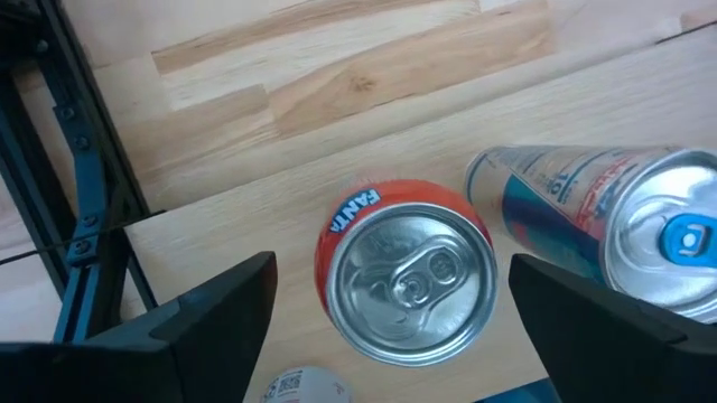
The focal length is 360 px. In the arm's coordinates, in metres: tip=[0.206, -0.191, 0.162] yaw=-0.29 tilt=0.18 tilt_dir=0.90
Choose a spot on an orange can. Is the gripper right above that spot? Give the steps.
Orange can: pixel (406, 279)
Going straight down, the gripper lands at: (393, 265)
Error right in the image ≈ 0.005 m
Error up in the image ≈ -0.005 m
Image right, in the arm's axes = (cos(yaw), sin(yaw)) = (cos(-0.29), sin(-0.29)) = (0.958, -0.286)
Image up, in the arm's axes = (-sin(yaw), cos(yaw)) = (0.286, 0.958)
Move = error right * image right + error up * image up = 0.005 * (0.958, -0.286) + (-0.005) * (0.286, 0.958) = (0.003, -0.006) m
New position = tip + move = (0.206, -0.191) + (0.003, -0.006) = (0.209, -0.197) m
Length of the move = sqrt(0.003^2 + (-0.006)^2) = 0.007 m
Lined up (within 0.02 m)? 0.007 < 0.02, so yes
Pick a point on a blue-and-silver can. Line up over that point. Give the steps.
Blue-and-silver can: pixel (606, 224)
Going straight down, the gripper lands at: (393, 265)
Error right in the image ≈ 0.063 m
Error up in the image ≈ 0.014 m
Image right, in the arm's axes = (cos(yaw), sin(yaw)) = (cos(-0.29), sin(-0.29)) = (0.958, -0.286)
Image up, in the arm's axes = (-sin(yaw), cos(yaw)) = (0.286, 0.958)
Move = error right * image right + error up * image up = 0.063 * (0.958, -0.286) + 0.014 * (0.286, 0.958) = (0.064, -0.005) m
New position = tip + move = (0.206, -0.191) + (0.064, -0.005) = (0.270, -0.196) m
Length of the move = sqrt(0.064^2 + (-0.005)^2) = 0.064 m
Already lined up (within 0.02 m)? 0.064 >= 0.02, so no
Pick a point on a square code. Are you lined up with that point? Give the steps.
Square code: pixel (294, 385)
Going straight down, the gripper lands at: (393, 265)
Error right in the image ≈ -0.046 m
Error up in the image ≈ -0.114 m
Image right, in the arm's axes = (cos(yaw), sin(yaw)) = (cos(-0.29), sin(-0.29)) = (0.958, -0.286)
Image up, in the arm's axes = (-sin(yaw), cos(yaw)) = (0.286, 0.958)
Move = error right * image right + error up * image up = -0.046 * (0.958, -0.286) + (-0.114) * (0.286, 0.958) = (-0.077, -0.096) m
New position = tip + move = (0.206, -0.191) + (-0.077, -0.096) = (0.129, -0.287) m
Length of the move = sqrt((-0.077)^2 + (-0.096)^2) = 0.123 m
Lined up (within 0.02 m)? 0.123 >= 0.02, so no
